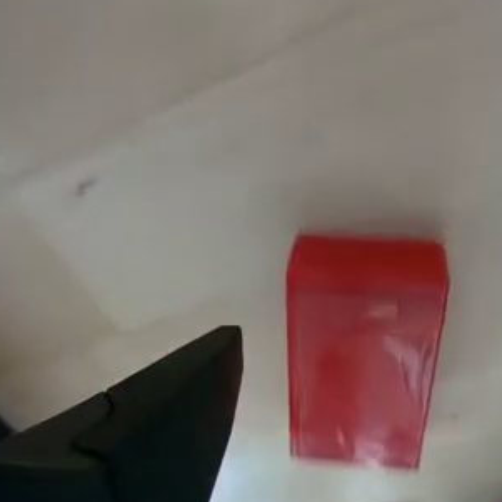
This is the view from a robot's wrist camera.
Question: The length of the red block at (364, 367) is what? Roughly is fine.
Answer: 2 inches or so.

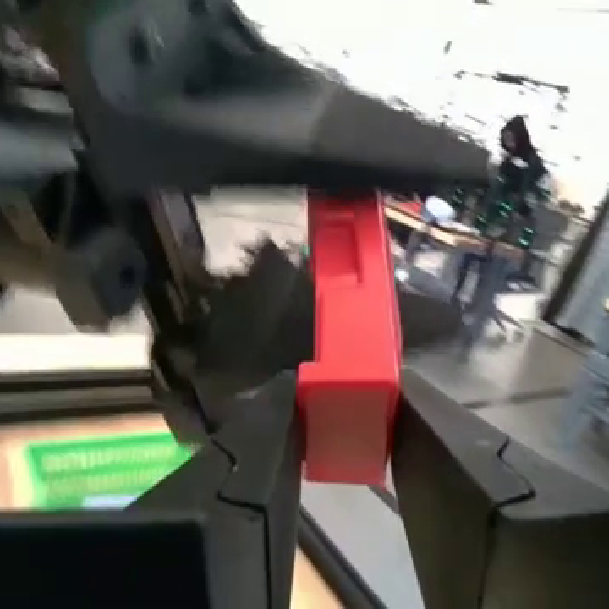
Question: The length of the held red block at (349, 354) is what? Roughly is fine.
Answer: 2 inches or so.

